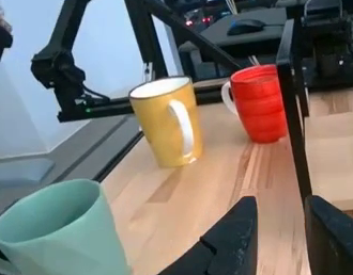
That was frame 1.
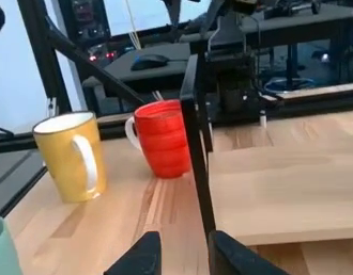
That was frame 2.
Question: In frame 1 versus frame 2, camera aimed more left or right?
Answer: Left

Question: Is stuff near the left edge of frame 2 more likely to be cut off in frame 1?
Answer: No

